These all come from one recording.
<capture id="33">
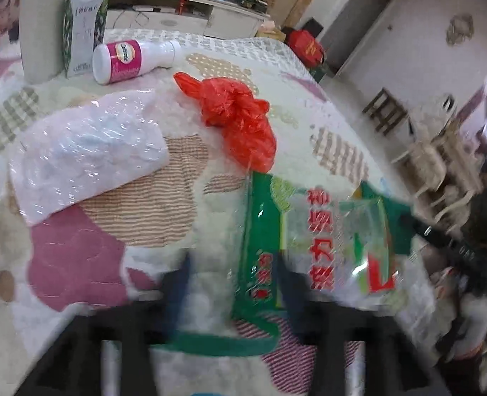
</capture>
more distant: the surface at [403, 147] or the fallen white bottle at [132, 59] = the surface at [403, 147]
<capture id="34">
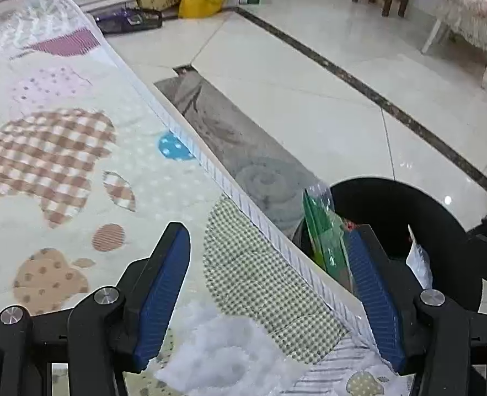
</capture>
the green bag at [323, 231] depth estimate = 10.9 inches
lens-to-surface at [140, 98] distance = 11.6 inches
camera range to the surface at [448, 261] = 13.3 inches
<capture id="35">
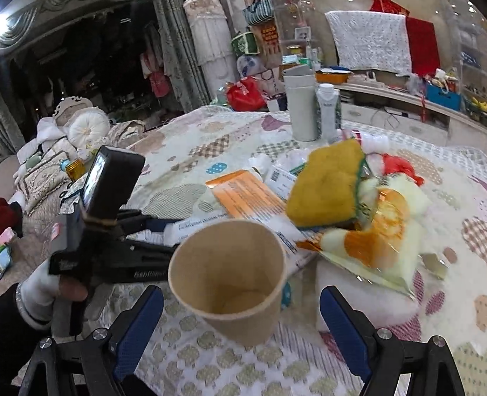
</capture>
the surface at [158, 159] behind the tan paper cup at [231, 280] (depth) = 14.4 inches
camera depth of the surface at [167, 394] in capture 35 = 4.5 inches
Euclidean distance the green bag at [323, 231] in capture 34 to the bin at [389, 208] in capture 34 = 5.7 inches
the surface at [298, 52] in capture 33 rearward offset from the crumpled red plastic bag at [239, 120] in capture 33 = 51.1 inches
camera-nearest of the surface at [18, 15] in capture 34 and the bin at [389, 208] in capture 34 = the bin at [389, 208] in capture 34
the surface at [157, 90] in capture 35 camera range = 101.5 inches
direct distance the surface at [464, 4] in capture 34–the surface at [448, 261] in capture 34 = 69.4 inches
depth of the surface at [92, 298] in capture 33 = 3.8 inches
